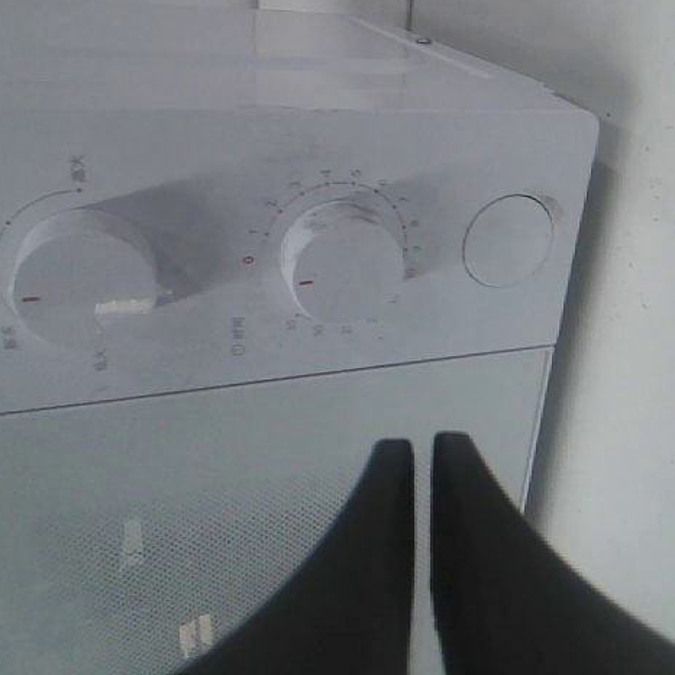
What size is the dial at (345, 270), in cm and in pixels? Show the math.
Actual span ≈ 3.7 cm
Edges: (304, 215), (375, 310)
Span in pixels = √((375 − 304)² + (310 − 215)²) = 119 px
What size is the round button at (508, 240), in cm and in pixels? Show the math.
Actual span ≈ 3.3 cm
Edges: (508, 196), (508, 286)
Span in pixels = 286 − 196 = 90 px
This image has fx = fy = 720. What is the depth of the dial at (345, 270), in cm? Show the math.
Distance from the camera = focal length × actual span / span in pixels = 720 × 3.7 / 119 = 22.4 cm
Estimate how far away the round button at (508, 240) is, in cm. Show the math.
Distance from the camera = focal length × actual span / span in pixels = 720 × 3.3 / 90 = 26.4 cm
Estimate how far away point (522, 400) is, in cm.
29.0
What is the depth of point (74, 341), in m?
0.207
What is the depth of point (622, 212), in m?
0.266
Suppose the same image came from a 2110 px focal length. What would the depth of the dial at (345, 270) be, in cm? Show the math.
Distance from the camera = focal length × actual span / span in pixels = 2110 × 3.7 / 119 = 65.6 cm
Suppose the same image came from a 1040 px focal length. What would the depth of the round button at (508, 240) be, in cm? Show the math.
Distance from the camera = focal length × actual span / span in pixels = 1040 × 3.3 / 90 = 38.1 cm
